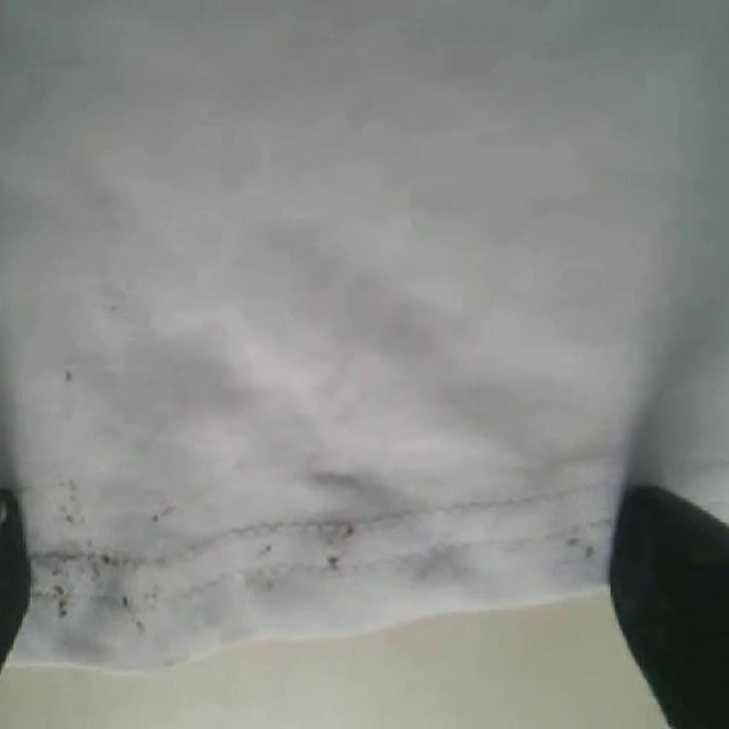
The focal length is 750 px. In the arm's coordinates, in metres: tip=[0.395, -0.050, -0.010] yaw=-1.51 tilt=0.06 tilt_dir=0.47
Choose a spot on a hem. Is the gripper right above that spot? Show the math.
Hem: pixel (319, 562)
Where the gripper would land: (326, 536)
Gap right in the picture: about -0.001 m
Gap up in the picture: about -0.005 m
Picture right, in the arm's axes = (cos(yaw), sin(yaw)) = (cos(-1.51), sin(-1.51)) = (0.061, -0.998)
Picture up, in the arm's axes = (-sin(yaw), cos(yaw)) = (0.998, 0.061)
Move = gap right * picture right + gap up * picture up = -0.001 * (0.061, -0.998) + (-0.005) * (0.998, 0.061) = (-0.005, 0.001) m
Target = tip + move = (0.395, -0.050) + (-0.005, 0.001) = (0.390, -0.049) m
Distance to move = sqrt((-0.005)^2 + 0.001^2) = 0.005 m
Lined up (within 0.02 m)? 0.005 < 0.02, so yes
